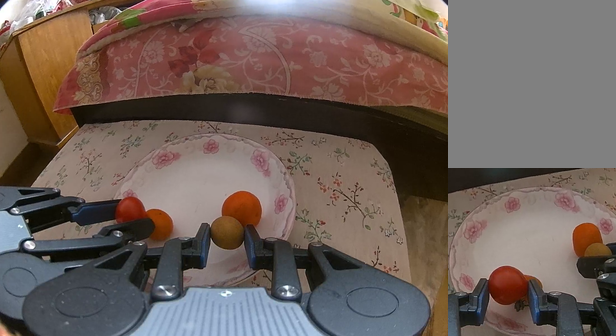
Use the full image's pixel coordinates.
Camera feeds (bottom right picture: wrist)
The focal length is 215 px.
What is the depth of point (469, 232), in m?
0.228
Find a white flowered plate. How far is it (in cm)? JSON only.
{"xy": [511, 212], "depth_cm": 25.8}
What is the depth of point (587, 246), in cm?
19.0
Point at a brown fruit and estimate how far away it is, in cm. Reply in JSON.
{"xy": [597, 249], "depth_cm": 17.4}
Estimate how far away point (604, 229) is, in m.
0.225
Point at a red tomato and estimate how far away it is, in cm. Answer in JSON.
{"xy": [507, 284], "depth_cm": 14.1}
